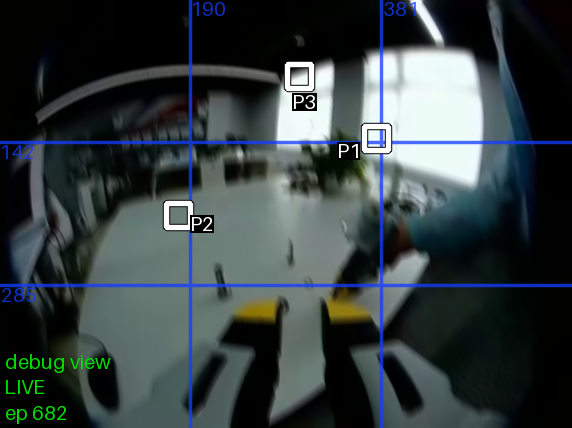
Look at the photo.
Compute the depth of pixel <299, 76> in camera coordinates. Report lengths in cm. 334 centimeters
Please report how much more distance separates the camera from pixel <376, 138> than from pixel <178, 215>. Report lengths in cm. 173 centimeters
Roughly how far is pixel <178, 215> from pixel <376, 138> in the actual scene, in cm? 263 centimeters
